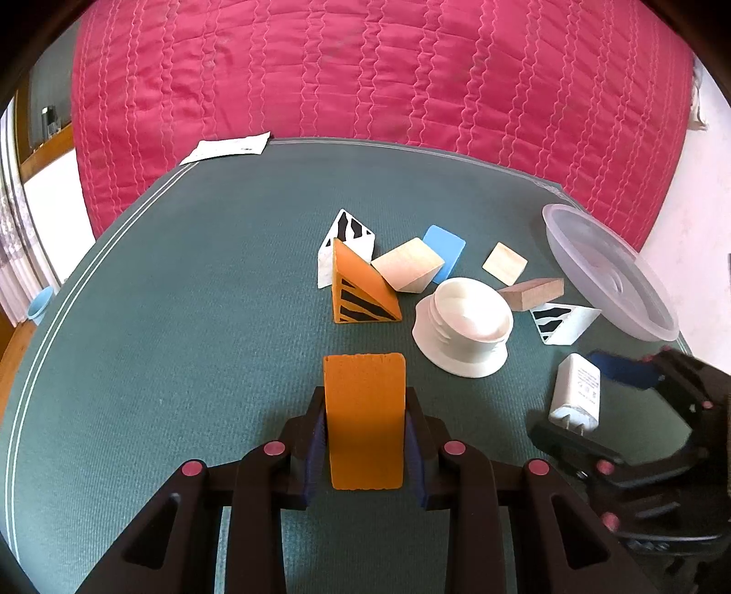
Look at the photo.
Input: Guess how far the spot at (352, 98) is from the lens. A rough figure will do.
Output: about 385mm
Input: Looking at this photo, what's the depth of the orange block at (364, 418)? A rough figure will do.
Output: about 99mm
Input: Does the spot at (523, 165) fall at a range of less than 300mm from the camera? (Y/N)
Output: N
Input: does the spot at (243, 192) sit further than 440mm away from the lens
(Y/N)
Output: N
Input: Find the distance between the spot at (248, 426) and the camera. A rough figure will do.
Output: about 117mm
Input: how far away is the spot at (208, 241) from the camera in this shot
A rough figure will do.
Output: about 204mm
